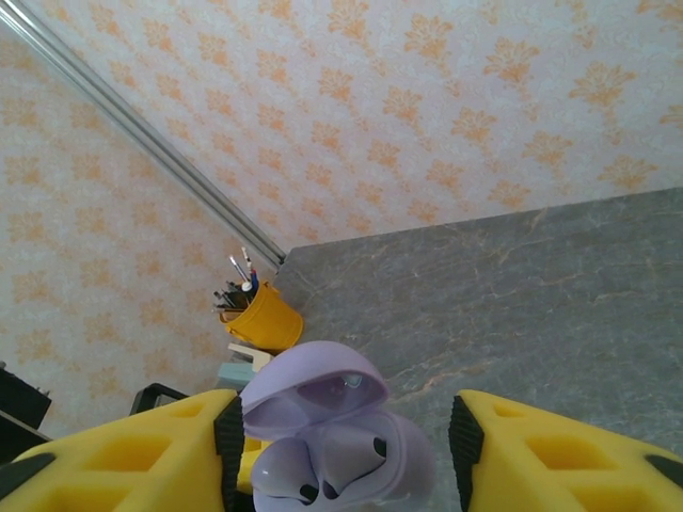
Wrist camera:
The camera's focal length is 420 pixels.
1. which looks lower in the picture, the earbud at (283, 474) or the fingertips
In the picture, the earbud at (283, 474) appears lower than the fingertips.
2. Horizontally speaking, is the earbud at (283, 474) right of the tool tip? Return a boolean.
false
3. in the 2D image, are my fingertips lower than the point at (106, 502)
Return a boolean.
False.
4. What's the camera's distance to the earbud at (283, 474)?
I'd estimate 0.103 m.
